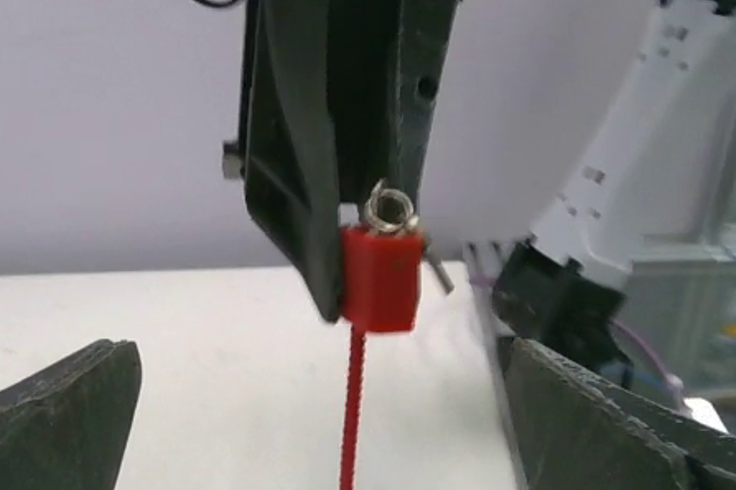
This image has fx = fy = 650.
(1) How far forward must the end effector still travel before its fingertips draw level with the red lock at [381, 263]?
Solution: ~1.8 in.
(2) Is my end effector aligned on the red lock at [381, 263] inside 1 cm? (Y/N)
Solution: N.
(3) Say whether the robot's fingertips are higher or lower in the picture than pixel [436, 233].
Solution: Lower.
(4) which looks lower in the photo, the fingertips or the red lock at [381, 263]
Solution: The fingertips.
